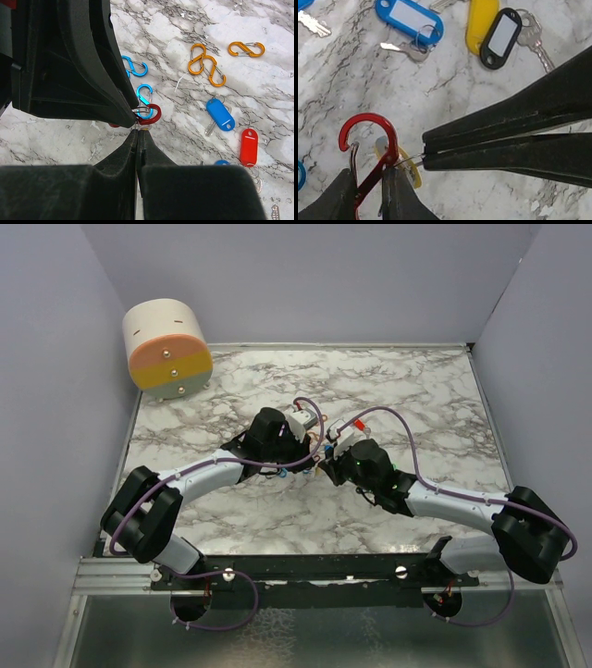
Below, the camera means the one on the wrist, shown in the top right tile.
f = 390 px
Operator: Need to know how long the blue key tag located at (409, 18) is before moving on. Answer in mm. Just the number.
Robot: 48
